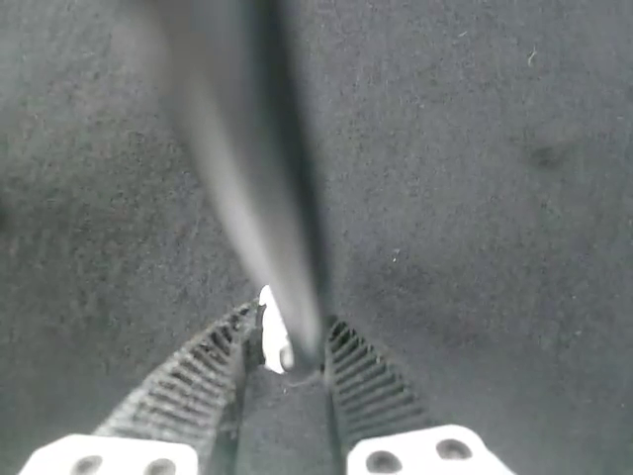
Query: How far off is point [516, 131] from whoever took this picture? Reply in plain English.
Result: About 18.8 centimetres.
Query: Could you check which is nearer to the camera, point [50, 456] or point [147, 269]? Reply in plain English.
Result: It's point [50, 456].
Query: Point [581, 28] — depth? Reply in plain English.
Result: It's 19.0 centimetres away.
Query: distance camera point [571, 181]
Reply in plain English.
Result: Around 18.9 centimetres.
Query: Let me know the depth of point [514, 175]. Reply in plain English.
Result: Somewhere near 18.8 centimetres.
Query: Measure point [50, 456] to point [536, 333], straight line. Reply in plain English.
Result: I get 17.8 centimetres.
